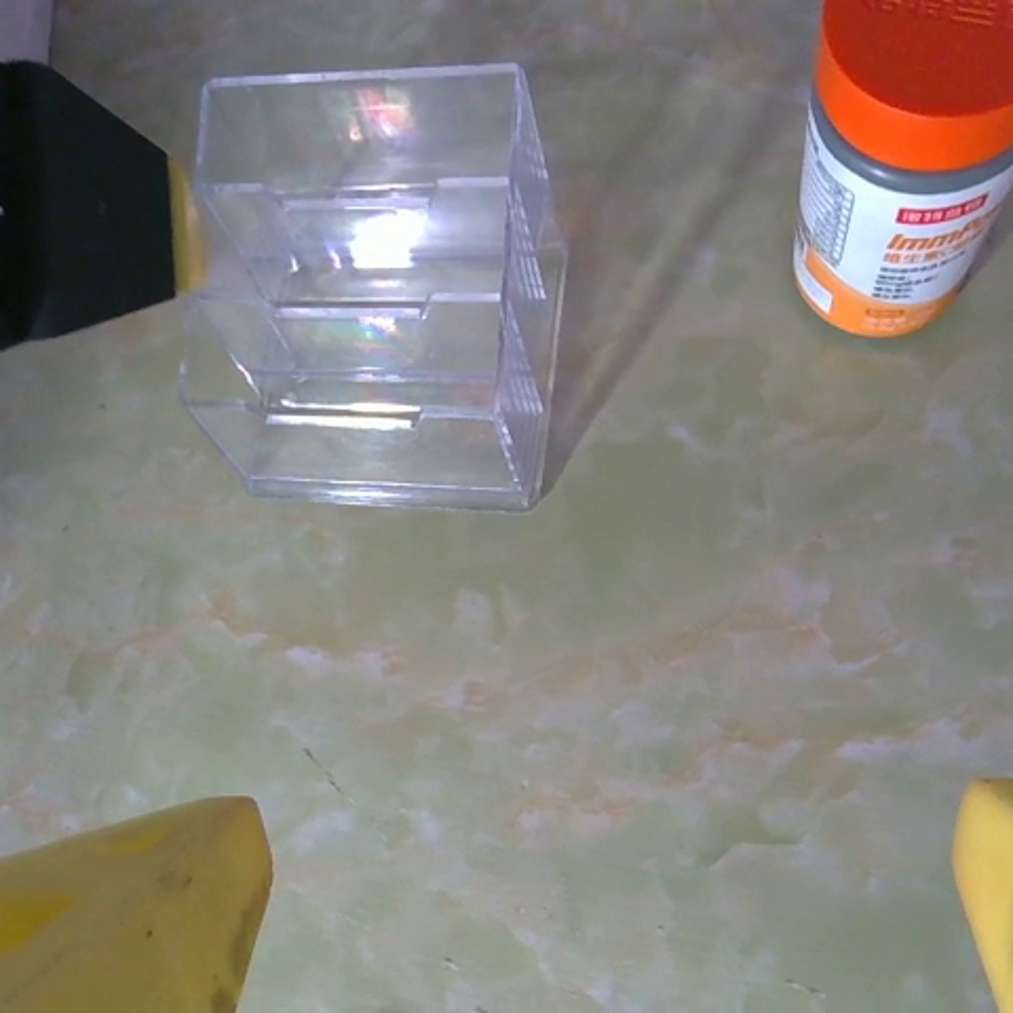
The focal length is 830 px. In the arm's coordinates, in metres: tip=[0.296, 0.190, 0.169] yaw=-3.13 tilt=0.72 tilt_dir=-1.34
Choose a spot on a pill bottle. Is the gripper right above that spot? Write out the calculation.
Pill bottle: pixel (933, 89)
Where the gripper would land: (709, 765)
Offset right in the image ≈ 0.060 m
Offset up in the image ≈ 0.133 m
Image right, in the arm's axes = (cos(yaw), sin(yaw)) = (cos(-3.13), sin(-3.13)) = (-1.000, -0.012)
Image up, in the arm's axes = (-sin(yaw), cos(yaw)) = (0.012, -1.000)
Move = offset right × image right + offset up × image up = 0.060 × (-1.000, -0.012) + 0.133 × (0.012, -1.000) = (-0.058, -0.134) m
Goal = tip + move = (0.296, 0.190) + (-0.058, -0.134) = (0.238, 0.056) m
Length of the move = √((-0.058)² + (-0.134)²) = 0.146 m
Lined up (within 0.02 m)? 0.146 ≥ 0.02, so no
